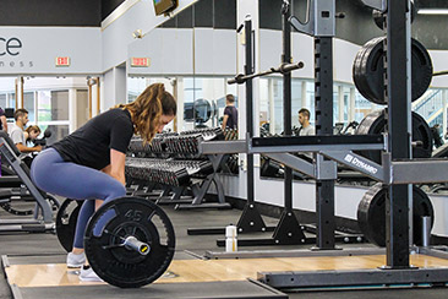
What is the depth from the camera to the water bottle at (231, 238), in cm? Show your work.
Opposite edges: (231, 224), (231, 252)
Physical size across the line of sight ≈ 18.9 cm
Size in pixels = 252 - 224 = 28 px
Focal length ≈ 760 px
Depth = focal length × physical size / size in pixels = 760 × 18.9 / 28 = 513.0 cm
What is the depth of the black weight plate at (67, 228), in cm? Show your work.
Opposite edges: (77, 200), (65, 251)
Physical size across the line of sight ≈ 31.9 cm
Size in pixels = √((77 - 65)² + (251 - 200)²) = 52 px
Depth = focal length × physical size / size in pixels = 760 × 31.9 / 52 = 466.2 cm
